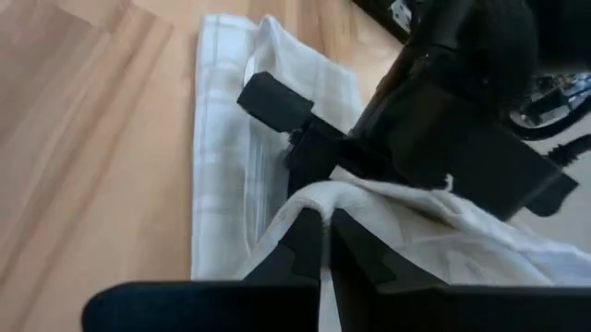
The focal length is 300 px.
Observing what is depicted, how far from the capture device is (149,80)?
19.2 cm

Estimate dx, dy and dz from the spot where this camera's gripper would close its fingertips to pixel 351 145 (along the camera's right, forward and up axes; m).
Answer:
(0.021, 0.060, 0.031)

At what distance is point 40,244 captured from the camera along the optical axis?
4.94 inches

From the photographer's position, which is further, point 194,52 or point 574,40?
point 194,52

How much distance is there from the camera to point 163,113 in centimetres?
18.9

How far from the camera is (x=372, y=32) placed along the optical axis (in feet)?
1.565

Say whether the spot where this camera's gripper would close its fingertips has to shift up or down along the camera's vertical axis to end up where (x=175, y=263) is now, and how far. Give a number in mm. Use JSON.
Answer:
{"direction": "down", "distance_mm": 32}

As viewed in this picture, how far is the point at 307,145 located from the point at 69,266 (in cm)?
12.3

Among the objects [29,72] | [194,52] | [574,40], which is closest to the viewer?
[574,40]

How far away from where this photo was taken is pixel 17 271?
11.8 centimetres

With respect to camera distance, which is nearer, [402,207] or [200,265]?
[402,207]

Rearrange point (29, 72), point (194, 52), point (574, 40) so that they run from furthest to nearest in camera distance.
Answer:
point (194, 52)
point (29, 72)
point (574, 40)

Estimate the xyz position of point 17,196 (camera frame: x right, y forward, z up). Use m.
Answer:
(-0.120, 0.128, -0.013)

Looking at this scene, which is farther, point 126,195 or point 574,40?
point 126,195

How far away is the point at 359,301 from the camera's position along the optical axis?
0.067 meters

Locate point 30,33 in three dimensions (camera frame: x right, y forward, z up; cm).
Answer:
(-14.2, 15.9, 7.2)

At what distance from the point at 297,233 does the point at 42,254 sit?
117mm

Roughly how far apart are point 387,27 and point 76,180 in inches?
20.71

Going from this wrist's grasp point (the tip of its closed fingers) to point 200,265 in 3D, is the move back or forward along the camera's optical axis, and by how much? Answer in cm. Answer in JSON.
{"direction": "forward", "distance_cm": 4.9}

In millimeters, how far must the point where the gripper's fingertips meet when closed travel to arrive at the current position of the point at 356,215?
16

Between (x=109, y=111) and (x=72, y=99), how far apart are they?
0.018m

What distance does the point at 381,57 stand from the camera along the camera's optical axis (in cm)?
45.9

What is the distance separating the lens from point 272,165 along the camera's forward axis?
0.662ft

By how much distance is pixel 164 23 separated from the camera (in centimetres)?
22.0

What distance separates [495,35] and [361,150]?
8.0cm

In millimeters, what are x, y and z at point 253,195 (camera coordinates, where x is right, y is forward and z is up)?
(-27, 189, -17)

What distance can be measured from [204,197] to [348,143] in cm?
9.0
